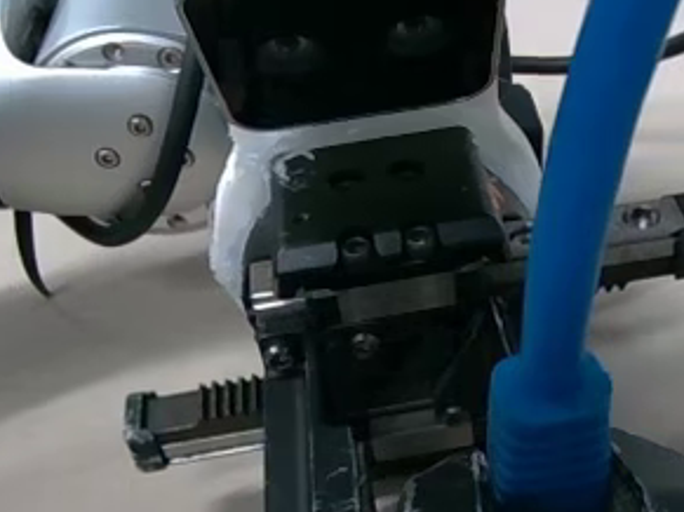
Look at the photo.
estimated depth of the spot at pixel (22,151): 22.0cm
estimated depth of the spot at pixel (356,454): 12.5cm
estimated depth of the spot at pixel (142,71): 21.2cm
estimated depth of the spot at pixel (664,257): 14.6cm
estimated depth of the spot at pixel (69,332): 26.2cm
